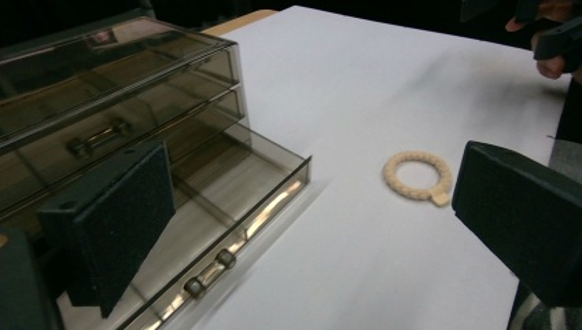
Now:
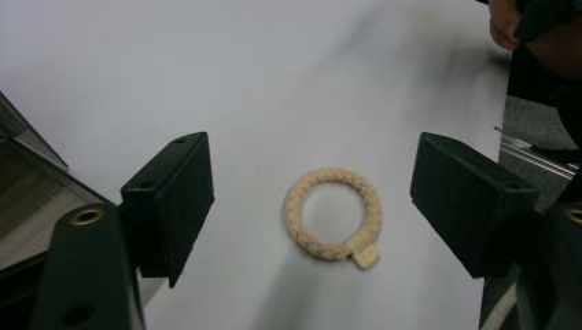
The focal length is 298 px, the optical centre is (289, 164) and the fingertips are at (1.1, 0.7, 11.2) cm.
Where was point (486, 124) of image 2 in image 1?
[538, 133]
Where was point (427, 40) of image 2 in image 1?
[484, 79]
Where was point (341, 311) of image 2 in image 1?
[424, 225]
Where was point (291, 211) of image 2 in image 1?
[389, 171]
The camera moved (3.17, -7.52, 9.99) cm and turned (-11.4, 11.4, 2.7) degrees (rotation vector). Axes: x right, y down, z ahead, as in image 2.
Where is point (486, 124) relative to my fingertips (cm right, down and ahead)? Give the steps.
Same point in image 1: (538, 133)
Lens distortion: small
Corrected for the turn = (538, 133) rotated by (11.4, -11.4, -2.7) degrees = (455, 70)
Shift in y = 70 - 124 = -54 px
Pixels from centre = 70 - 164 = -94 px
Depth = (focal length * move down - pixels from centre * move ahead) / shift = (298 * (-7.52) - (-94) * 9.99) / (-54) = (-2240.96 - (-939.06)) / (-54) = -1301.9 / (-54) = 24.1 cm
Right of the camera ~ 16.1 cm
Down from the camera ~ -3.3 cm
Offset = (right, down, depth) - fingertips = (16.1, -3.3, 24.1) - (1.1, 0.7, 11.2) = (15.0, -4.0, 12.9) cm
If I closed now, would that point be between the fingertips? no
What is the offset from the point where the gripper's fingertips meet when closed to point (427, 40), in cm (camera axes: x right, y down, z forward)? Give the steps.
Same point in image 1: (484, 79)
Lens distortion: small
Corrected for the turn = (484, 79) rotated by (11.4, -11.4, -2.7) degrees = (414, 15)
Shift in y = 15 - 40 = -25 px
Pixels from centre = 15 - 164 = -149 px
Depth = (focal length * move down - pixels from centre * move ahead) / shift = (298 * (-7.52) - (-149) * 9.99) / (-25) = (-2240.96 - (-1488.51)) / (-25) = -752.45 / (-25) = 30.1 cm
Right of the camera ~ 14.0 cm
Down from the camera ~ -12.6 cm
Offset = (right, down, depth) - fingertips = (14.0, -12.6, 30.1) - (1.1, 0.7, 11.2) = (12.9, -13.3, 18.9) cm
If I closed now, would that point be between the fingertips? no
